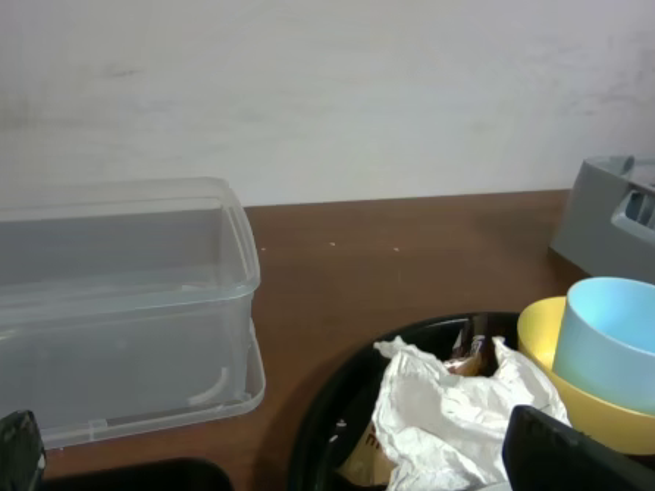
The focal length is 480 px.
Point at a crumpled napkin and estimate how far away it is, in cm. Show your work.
Position in the image: (445, 412)
Edge pixels: (374, 424), (556, 394)
Size in the image = √((556 - 374)² + (424 - 394)²) = 184 px
True size ≈ 11.0 cm
Depth = focal length × true size / size in the image = 480 × 11.0 / 184 = 28.7 cm
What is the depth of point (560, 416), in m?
0.270
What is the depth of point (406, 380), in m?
0.288
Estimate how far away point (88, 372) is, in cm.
28.0
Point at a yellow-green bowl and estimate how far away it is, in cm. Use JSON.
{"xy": [620, 419], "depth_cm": 27.0}
